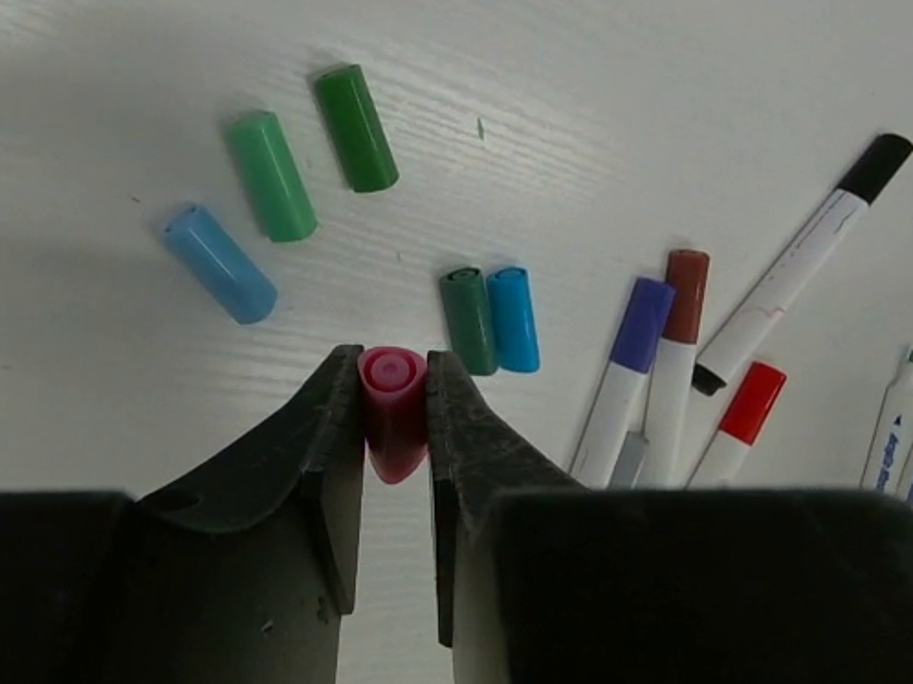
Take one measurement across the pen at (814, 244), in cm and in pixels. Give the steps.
True size ≈ 12.1 cm
Edges: (697, 389), (901, 137)
Apparent size = √((901 − 697)² + (389 − 137)²) = 324 px
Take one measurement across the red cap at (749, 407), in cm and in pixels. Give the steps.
True size ≈ 3.0 cm
Edges: (734, 437), (771, 368)
Apparent size = √((771 − 734)² + (437 − 368)²) = 78 px
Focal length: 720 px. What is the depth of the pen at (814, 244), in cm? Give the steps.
Distance from the camera = focal length × true size / apparent size = 720 × 12.1 / 324 = 26.9 cm
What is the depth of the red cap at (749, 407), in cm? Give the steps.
Distance from the camera = focal length × true size / apparent size = 720 × 3.0 / 78 = 27.7 cm
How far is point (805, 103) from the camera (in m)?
0.247
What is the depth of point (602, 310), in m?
0.232
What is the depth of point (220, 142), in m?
0.170
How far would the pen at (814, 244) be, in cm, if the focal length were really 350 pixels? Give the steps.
Distance from the camera = focal length × true size / apparent size = 350 × 12.1 / 324 = 13.1 cm
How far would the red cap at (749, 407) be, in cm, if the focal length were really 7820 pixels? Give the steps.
Distance from the camera = focal length × true size / apparent size = 7820 × 3.0 / 78 = 300.8 cm
